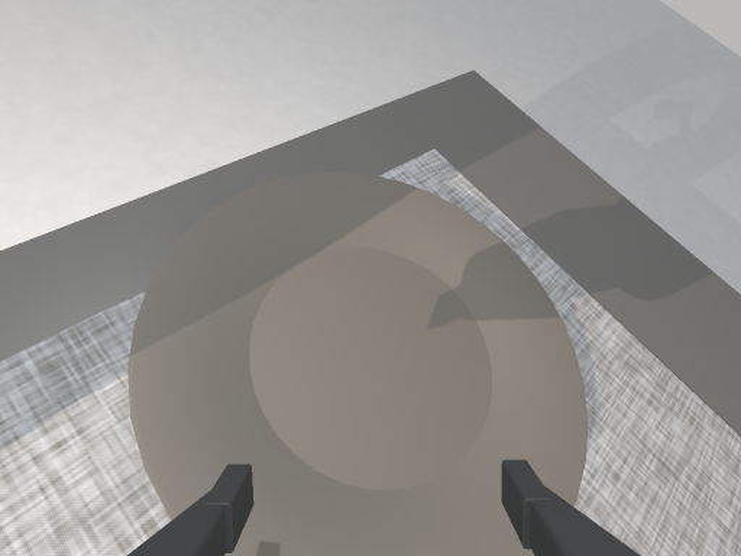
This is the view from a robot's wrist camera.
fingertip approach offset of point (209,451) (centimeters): 5.9
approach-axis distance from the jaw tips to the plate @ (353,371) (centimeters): 11.2
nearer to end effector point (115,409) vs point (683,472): point (115,409)
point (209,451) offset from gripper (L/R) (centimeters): left: 7.6
